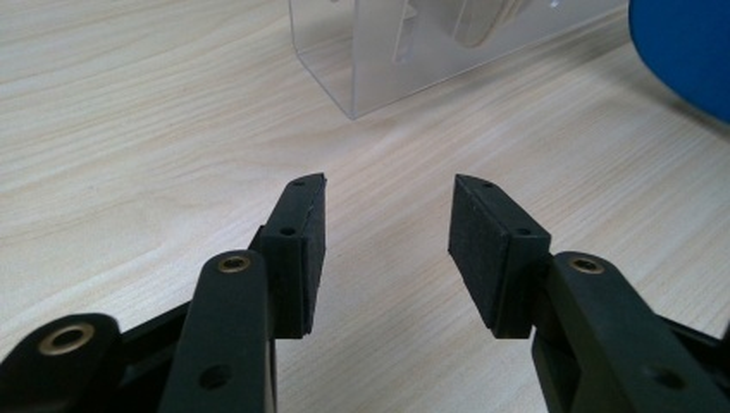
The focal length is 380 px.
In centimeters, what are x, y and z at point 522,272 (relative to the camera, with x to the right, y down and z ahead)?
(3.4, 1.4, 8.0)

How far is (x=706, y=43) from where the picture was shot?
0.19 metres

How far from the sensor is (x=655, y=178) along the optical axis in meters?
0.20

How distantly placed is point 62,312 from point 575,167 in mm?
239

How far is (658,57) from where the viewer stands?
0.21 metres

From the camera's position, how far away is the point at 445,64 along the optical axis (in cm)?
20.9

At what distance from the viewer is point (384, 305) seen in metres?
0.15

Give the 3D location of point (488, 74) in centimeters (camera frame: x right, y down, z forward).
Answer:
(7.6, -8.2, 23.0)

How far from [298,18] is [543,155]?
0.15m

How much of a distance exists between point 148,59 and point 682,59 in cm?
30.0

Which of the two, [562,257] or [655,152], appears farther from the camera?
[655,152]

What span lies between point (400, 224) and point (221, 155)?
9.3 centimetres

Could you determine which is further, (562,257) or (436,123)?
(436,123)

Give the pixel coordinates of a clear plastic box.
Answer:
[405, 52]

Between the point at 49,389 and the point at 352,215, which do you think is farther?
the point at 352,215

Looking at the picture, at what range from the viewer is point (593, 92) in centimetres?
22.9

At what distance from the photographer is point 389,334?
144mm

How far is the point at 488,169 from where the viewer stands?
0.19 metres
